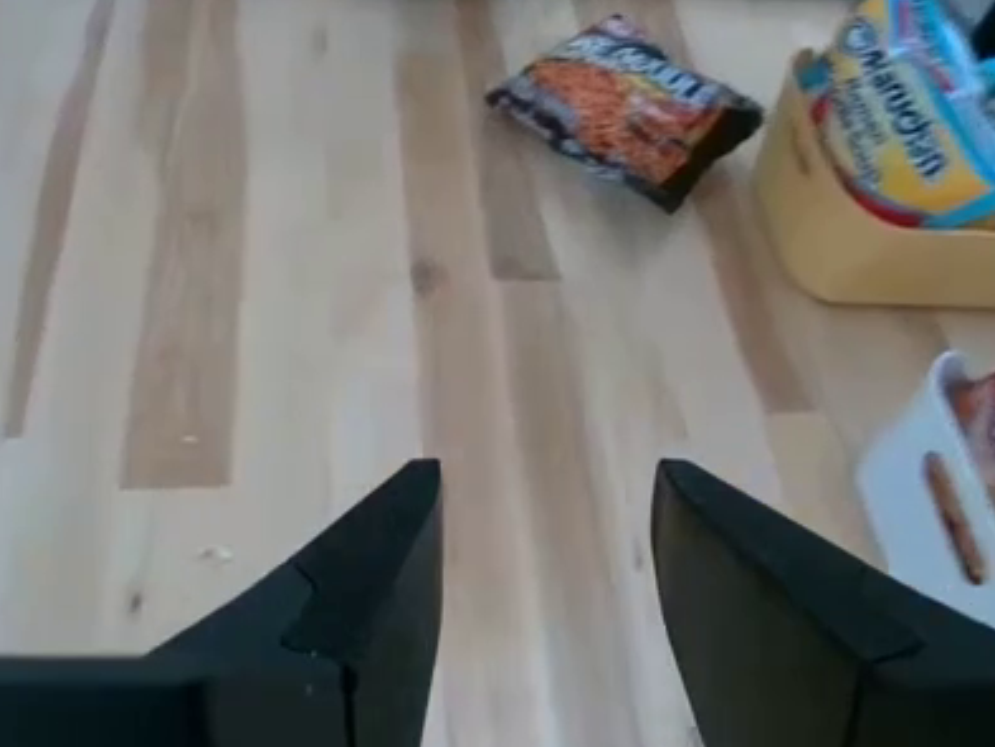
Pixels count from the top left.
An instruction says 'move ___ from the red-orange Maruchan packet at (624,110) to reach the yellow-and-blue noodle packet at (932,170)' in the camera's view. Which word would make it wrong, left or right? Answer in JSON. -> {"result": "left"}
Does the yellow-and-blue noodle packet at (932,170) appear somewhere other than right of the photo's centre? Answer in JSON. -> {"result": "no"}
